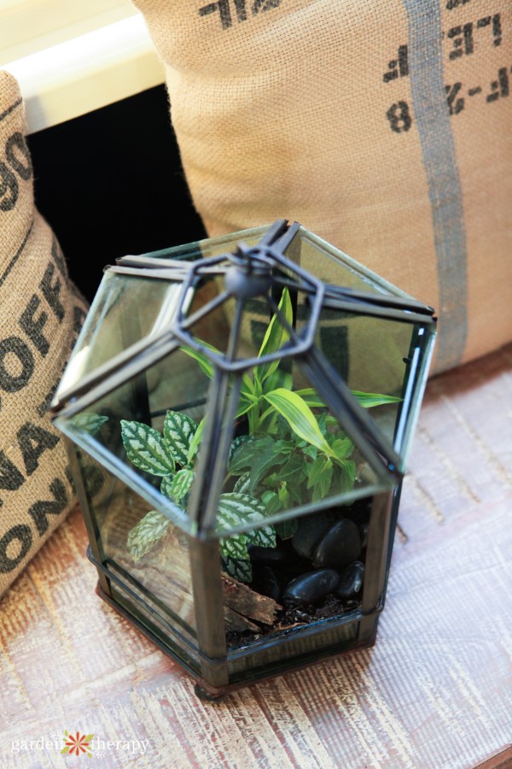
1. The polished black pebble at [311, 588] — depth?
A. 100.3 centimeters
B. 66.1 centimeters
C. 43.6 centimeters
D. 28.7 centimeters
B
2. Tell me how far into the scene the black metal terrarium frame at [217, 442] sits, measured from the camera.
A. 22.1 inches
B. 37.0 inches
A
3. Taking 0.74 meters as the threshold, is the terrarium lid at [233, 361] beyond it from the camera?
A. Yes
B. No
B
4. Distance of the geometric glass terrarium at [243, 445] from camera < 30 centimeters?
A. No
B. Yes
A
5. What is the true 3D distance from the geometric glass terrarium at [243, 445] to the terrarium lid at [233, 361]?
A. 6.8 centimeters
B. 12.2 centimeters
B
